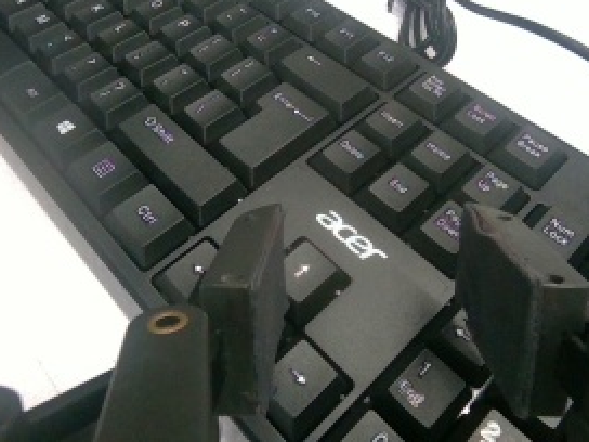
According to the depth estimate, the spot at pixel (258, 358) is 7.6 centimeters from the camera.
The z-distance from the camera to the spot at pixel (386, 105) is 15.4 centimeters.
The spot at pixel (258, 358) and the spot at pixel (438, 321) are 5.8 centimeters apart.
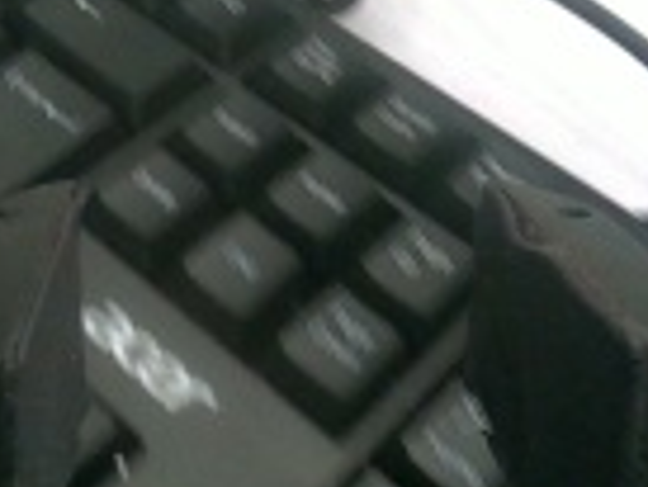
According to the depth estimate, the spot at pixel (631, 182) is 20.7 centimeters from the camera.
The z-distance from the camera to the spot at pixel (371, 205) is 16.4 centimeters.
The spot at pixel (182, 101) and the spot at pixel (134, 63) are 1.1 centimeters apart.
